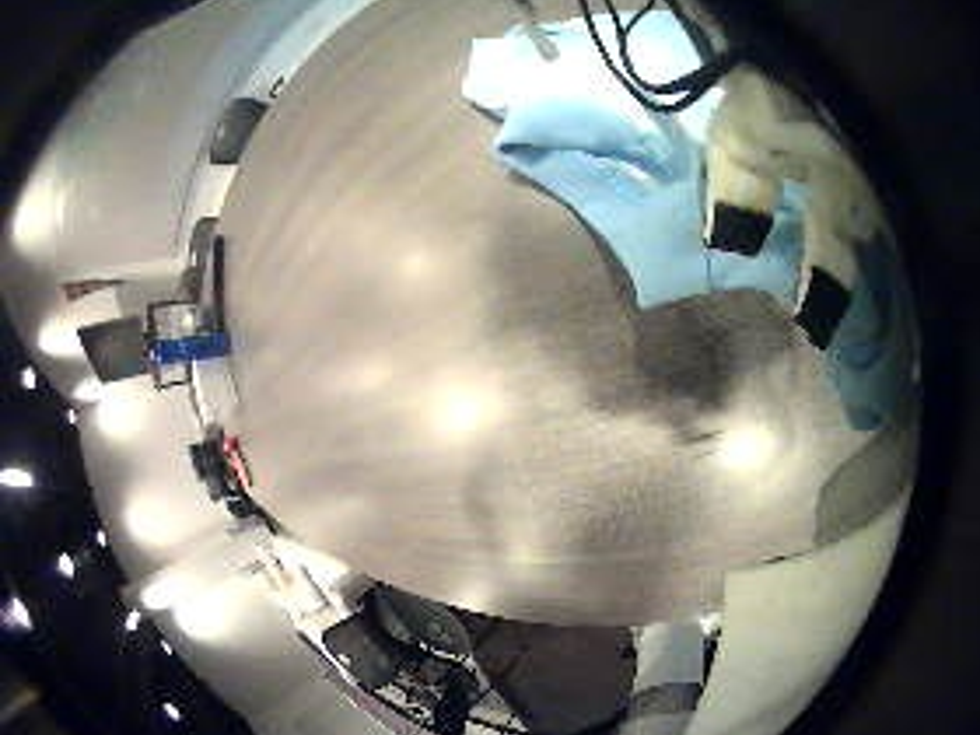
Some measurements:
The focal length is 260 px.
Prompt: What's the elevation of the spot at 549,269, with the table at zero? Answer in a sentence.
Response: It's 0.0 inches up.

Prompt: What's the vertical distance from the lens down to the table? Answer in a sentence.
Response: It's 7.5 inches up.

